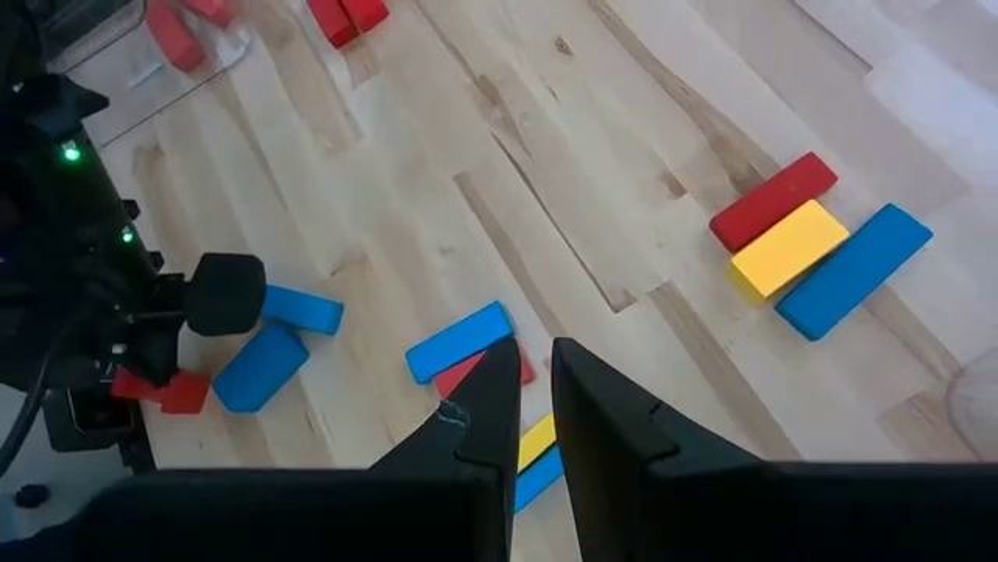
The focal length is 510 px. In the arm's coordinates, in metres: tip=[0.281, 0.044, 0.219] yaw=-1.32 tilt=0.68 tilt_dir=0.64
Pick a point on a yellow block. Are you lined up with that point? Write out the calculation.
Yellow block: at (808, 233)
Spot straight below the gripper: (621, 394)
Offset right in the image ≈ 0.114 m
Offset up in the image ≈ 0.089 m
Image right, in the arm's axes = (cos(yaw), sin(yaw)) = (cos(-1.32), sin(-1.32)) = (0.248, -0.969)
Image up, in the arm's axes = (-sin(yaw), cos(yaw)) = (0.969, 0.248)
Move = offset right * image right + offset up * image up = 0.114 * (0.248, -0.969) + 0.089 * (0.969, 0.248) = (0.115, -0.088) m
New position = tip + move = (0.281, 0.044) + (0.115, -0.088) = (0.396, -0.044) m
Distance to move = sqrt(0.115^2 + (-0.088)^2) = 0.145 m
Lined up (within 0.02 m)? 0.145 >= 0.02, so no
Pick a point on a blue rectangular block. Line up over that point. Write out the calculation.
Blue rectangular block: at (546, 470)
Spot straight below the gripper: (621, 394)
Offset right in the image ≈ -0.043 m
Offset up in the image ≈ -0.045 m
Image right, in the arm's axes = (cos(yaw), sin(yaw)) = (cos(-1.32), sin(-1.32)) = (0.248, -0.969)
Image up, in the arm's axes = (-sin(yaw), cos(yaw)) = (0.969, 0.248)
Move = offset right * image right + offset up * image up = -0.043 * (0.248, -0.969) + (-0.045) * (0.969, 0.248) = (-0.054, 0.031) m
New position = tip + move = (0.281, 0.044) + (-0.054, 0.031) = (0.227, 0.075) m
Distance to move = sqrt((-0.054)^2 + 0.031^2) = 0.062 m
Lined up before moving (within 0.02 m)? 0.062 >= 0.02, so no
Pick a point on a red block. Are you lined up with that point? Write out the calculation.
Red block: at (805, 178)
Spot straight below the gripper: (621, 394)
Offset right in the image ≈ 0.121 m
Offset up in the image ≈ 0.130 m
Image right, in the arm's axes = (cos(yaw), sin(yaw)) = (cos(-1.32), sin(-1.32)) = (0.248, -0.969)
Image up, in the arm's axes = (-sin(yaw), cos(yaw)) = (0.969, 0.248)
Move = offset right * image right + offset up * image up = 0.121 * (0.248, -0.969) + 0.130 * (0.969, 0.248) = (0.156, -0.085) m
New position = tip + move = (0.281, 0.044) + (0.156, -0.085) = (0.437, -0.041) m
Distance to move = sqrt(0.156^2 + (-0.085)^2) = 0.178 m
Lined up (within 0.02 m)? 0.178 >= 0.02, so no
